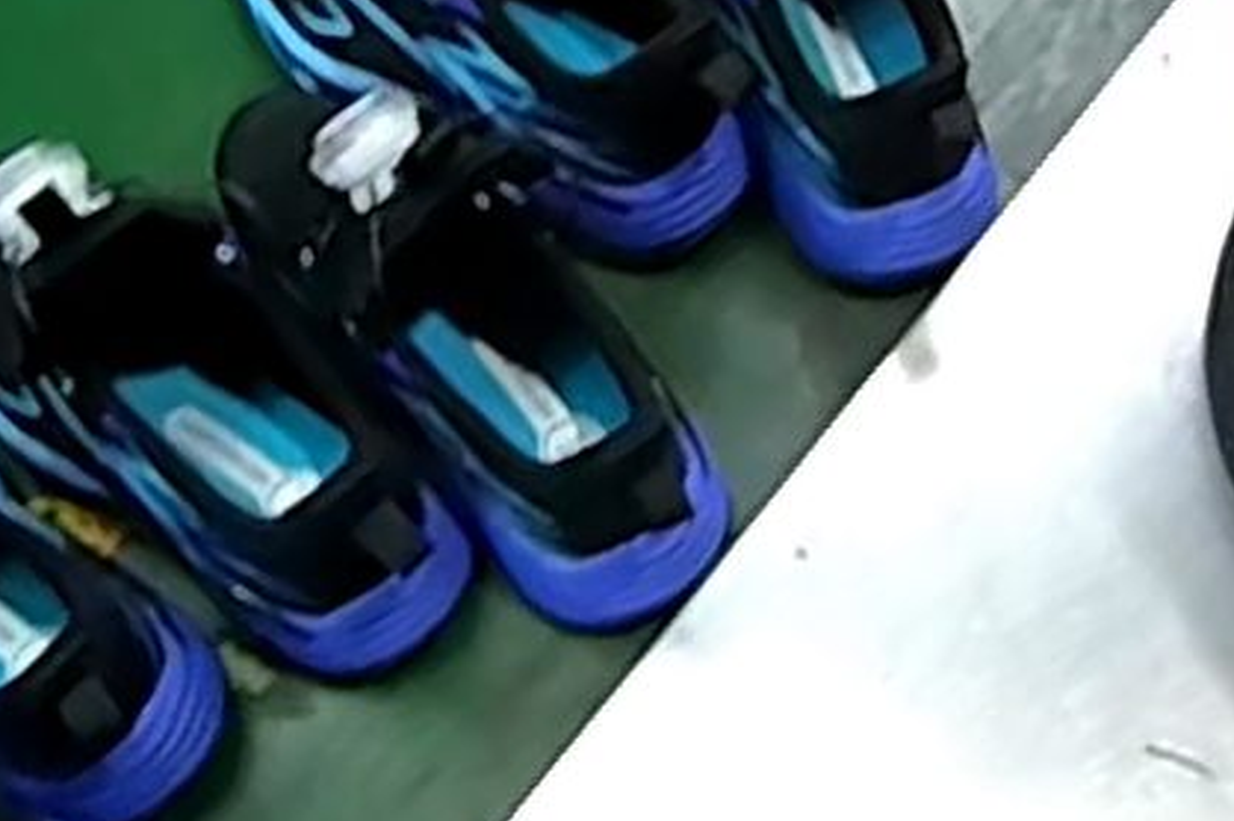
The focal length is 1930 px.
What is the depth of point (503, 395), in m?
0.514
